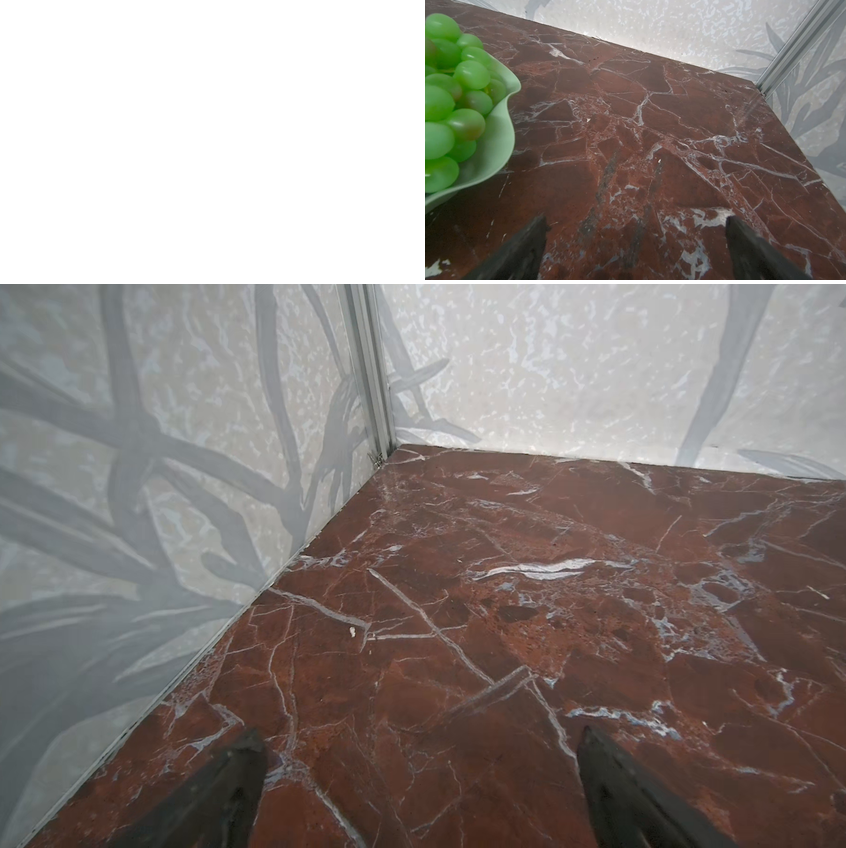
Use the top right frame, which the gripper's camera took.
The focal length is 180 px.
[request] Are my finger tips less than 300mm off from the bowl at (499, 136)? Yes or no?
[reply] yes
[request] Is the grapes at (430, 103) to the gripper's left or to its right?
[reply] left
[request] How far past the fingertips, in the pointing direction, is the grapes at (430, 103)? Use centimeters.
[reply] 3.0
